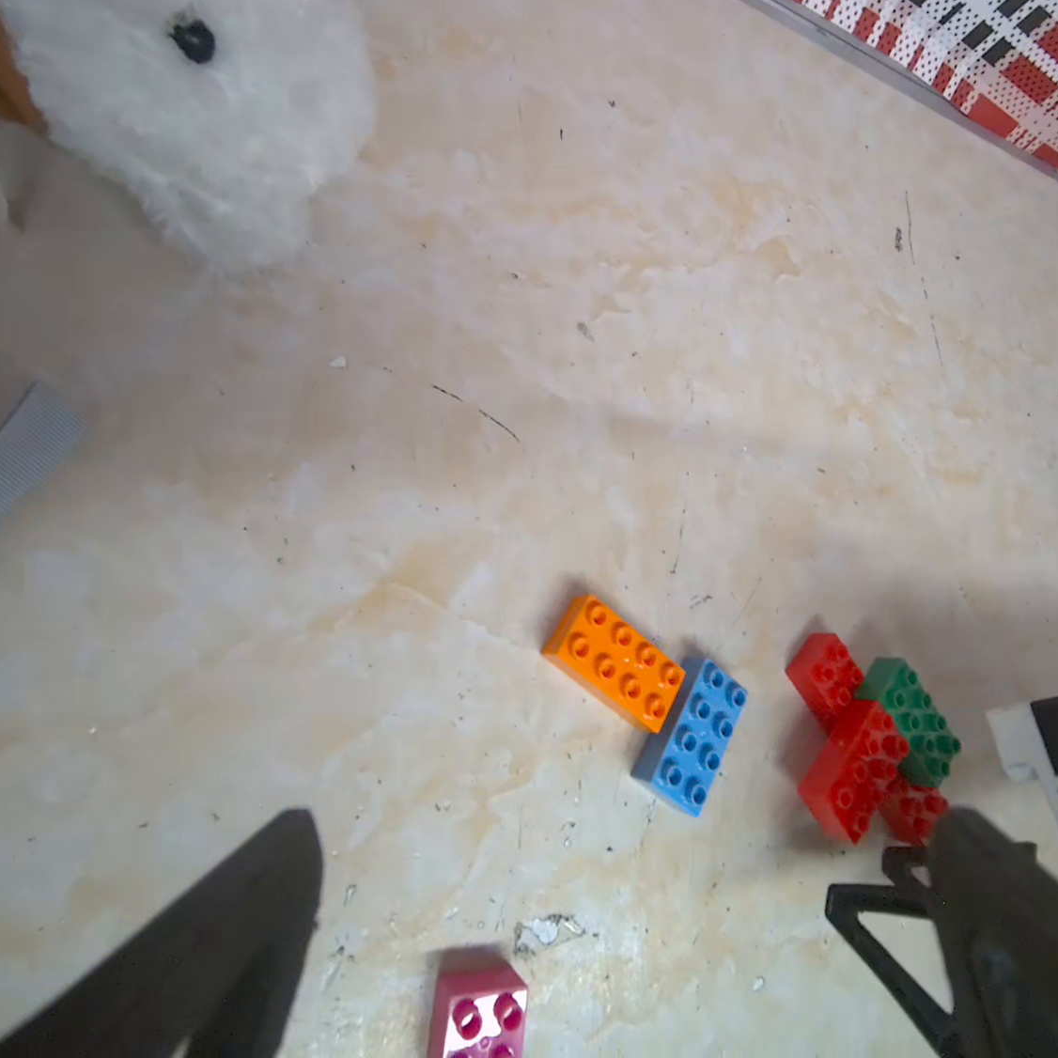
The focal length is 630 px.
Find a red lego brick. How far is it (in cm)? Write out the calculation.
Location: (866, 746)
Edges: (823, 828), (885, 710)
Span in the image = sqrt((885 - 823)**2 + (828 - 710)**2) = 133 px
Actual span ~ 6.8 cm
Distance = focal length * actual span / span in the image = 630 * 6.8 / 133 = 32.2 cm
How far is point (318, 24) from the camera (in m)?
0.229
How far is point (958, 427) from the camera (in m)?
0.505
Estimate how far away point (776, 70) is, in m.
0.480
